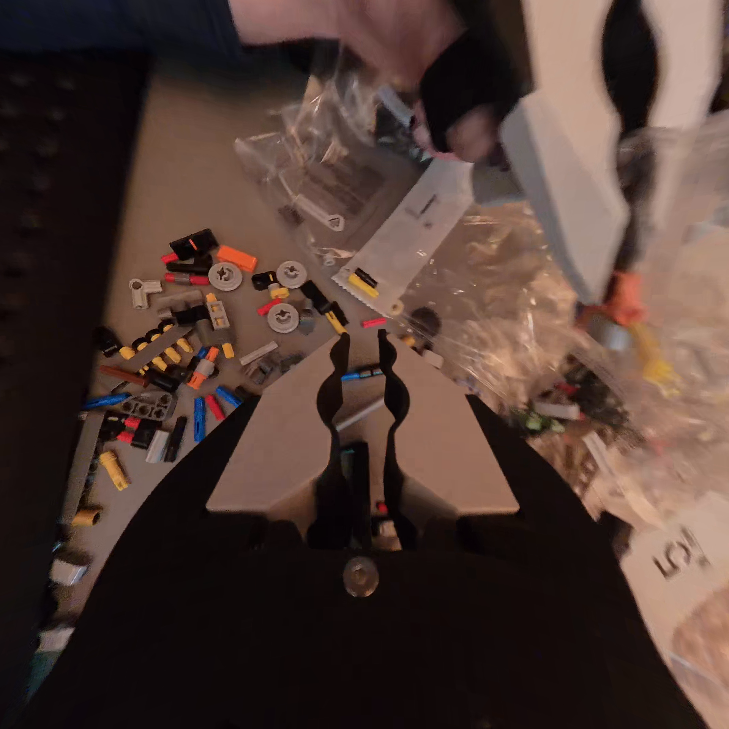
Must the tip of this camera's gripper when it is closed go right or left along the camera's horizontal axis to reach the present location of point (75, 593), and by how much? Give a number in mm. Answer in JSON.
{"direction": "left", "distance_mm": 139}

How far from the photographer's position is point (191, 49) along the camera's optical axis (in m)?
0.214

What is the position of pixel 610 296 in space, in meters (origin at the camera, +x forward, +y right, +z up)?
(0.098, 0.079, 0.022)

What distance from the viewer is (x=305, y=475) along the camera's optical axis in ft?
0.228

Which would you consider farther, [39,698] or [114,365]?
[114,365]

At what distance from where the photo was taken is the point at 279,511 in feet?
0.208

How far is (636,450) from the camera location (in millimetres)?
165

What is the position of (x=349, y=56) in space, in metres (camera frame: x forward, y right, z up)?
(0.204, -0.010, 0.206)

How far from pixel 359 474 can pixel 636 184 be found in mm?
166

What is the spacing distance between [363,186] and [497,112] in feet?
0.432

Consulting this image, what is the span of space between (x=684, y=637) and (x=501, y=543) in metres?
0.200

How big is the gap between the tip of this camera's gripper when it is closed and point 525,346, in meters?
0.121

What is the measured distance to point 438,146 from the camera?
12.2 centimetres

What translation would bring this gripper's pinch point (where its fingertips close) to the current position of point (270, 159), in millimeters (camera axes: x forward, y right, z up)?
(53, -64, 123)

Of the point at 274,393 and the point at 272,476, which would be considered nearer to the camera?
the point at 272,476

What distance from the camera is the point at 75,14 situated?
154 mm

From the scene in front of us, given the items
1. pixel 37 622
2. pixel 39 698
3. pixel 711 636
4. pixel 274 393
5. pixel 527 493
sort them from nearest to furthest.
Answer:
pixel 39 698 < pixel 527 493 < pixel 274 393 < pixel 37 622 < pixel 711 636

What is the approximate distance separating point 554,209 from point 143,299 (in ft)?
0.657

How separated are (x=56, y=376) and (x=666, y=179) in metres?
0.243

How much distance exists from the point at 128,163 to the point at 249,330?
0.130m

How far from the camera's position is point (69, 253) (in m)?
0.158

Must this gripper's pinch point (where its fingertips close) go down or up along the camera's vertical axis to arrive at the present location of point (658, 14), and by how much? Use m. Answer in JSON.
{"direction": "up", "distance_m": 0.082}

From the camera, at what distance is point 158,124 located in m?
0.200

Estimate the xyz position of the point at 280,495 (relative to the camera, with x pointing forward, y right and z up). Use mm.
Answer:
(65, -18, -28)

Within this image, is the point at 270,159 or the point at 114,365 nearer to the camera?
the point at 114,365

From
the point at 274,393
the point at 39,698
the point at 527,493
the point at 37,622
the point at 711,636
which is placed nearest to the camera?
the point at 39,698

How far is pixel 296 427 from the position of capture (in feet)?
0.270
